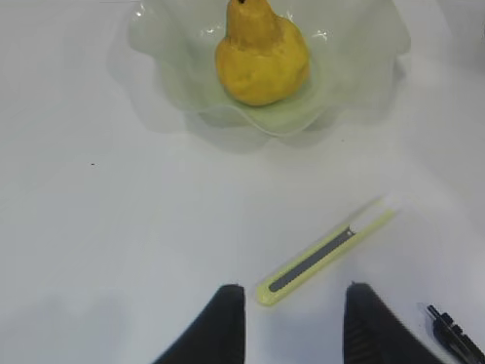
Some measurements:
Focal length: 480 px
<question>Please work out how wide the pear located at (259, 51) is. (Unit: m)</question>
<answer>0.069 meters</answer>
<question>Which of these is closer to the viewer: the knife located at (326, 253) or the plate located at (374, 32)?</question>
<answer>the knife</answer>
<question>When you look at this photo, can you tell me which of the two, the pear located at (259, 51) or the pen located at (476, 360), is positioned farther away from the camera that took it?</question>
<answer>the pear</answer>
